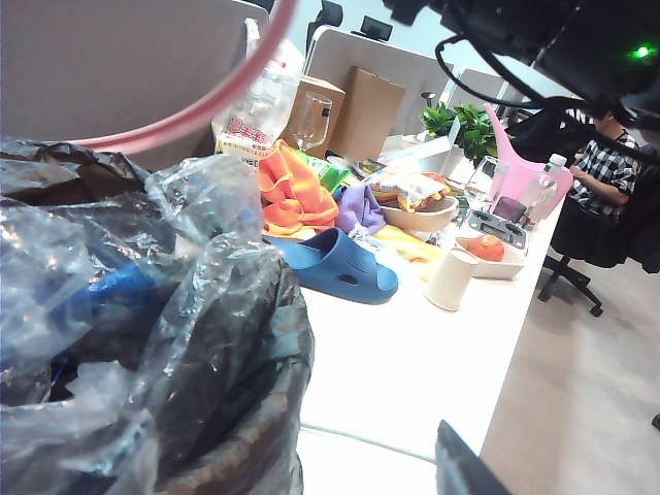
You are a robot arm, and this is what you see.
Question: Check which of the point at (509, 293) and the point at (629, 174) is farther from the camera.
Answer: The point at (629, 174)

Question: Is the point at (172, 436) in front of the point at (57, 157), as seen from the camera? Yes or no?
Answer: Yes

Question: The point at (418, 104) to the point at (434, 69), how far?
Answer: 0.15 m

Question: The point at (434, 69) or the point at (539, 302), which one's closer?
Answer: The point at (434, 69)

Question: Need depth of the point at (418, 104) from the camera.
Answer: 1.85 m

